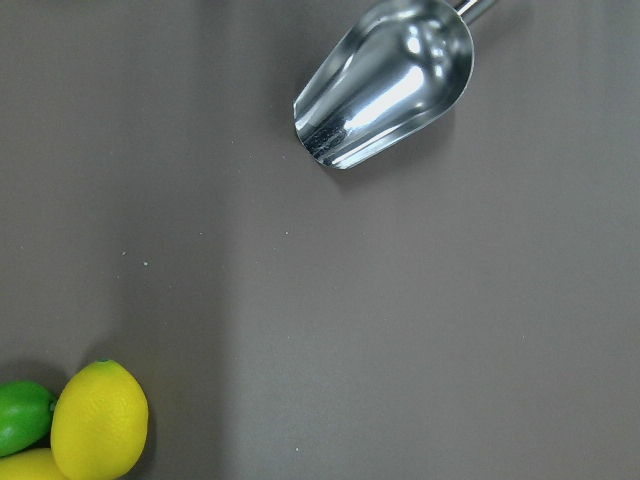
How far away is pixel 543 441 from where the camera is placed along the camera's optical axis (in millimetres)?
392

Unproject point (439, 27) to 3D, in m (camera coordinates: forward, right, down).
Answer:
(0.352, 0.090, -0.161)

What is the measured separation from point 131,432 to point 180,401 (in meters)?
0.051

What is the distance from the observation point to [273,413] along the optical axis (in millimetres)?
384

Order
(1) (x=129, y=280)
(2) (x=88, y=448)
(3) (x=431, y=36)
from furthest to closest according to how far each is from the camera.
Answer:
(1) (x=129, y=280) → (3) (x=431, y=36) → (2) (x=88, y=448)

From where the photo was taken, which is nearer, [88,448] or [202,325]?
[88,448]

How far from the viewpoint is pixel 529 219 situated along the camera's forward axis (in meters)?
0.389

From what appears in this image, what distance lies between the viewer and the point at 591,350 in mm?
393

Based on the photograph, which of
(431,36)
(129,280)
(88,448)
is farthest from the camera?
(129,280)

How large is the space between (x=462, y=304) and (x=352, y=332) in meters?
0.095

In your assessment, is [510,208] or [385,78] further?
[510,208]

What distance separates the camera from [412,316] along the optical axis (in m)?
0.387

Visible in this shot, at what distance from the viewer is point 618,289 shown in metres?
0.393

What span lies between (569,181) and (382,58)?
18.9 centimetres

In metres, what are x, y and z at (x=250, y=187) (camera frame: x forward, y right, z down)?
(0.382, -0.058, -0.042)

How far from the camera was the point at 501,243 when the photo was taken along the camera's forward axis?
15.31 inches

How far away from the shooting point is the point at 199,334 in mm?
382

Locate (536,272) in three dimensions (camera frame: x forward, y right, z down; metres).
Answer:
(0.390, 0.182, 0.029)

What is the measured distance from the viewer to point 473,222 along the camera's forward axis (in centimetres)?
38.8

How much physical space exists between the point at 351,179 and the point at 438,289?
11.7 cm

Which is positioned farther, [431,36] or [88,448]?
[431,36]

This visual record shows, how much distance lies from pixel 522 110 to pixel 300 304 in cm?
24.7

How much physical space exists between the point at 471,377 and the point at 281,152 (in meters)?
0.247
